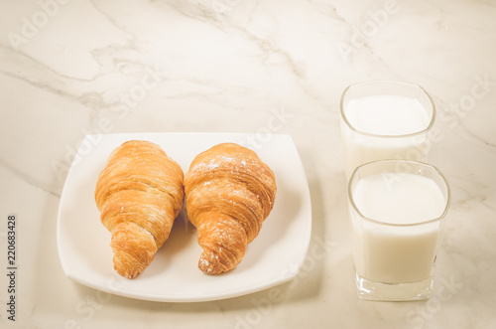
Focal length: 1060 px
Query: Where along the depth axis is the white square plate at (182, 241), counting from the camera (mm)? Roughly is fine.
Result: 893 mm
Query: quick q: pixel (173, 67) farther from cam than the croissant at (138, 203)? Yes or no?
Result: yes
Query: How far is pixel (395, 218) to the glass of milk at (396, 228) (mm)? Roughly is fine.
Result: 14 mm
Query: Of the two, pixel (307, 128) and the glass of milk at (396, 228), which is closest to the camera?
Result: the glass of milk at (396, 228)
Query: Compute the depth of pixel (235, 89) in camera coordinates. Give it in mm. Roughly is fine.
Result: 1088 mm
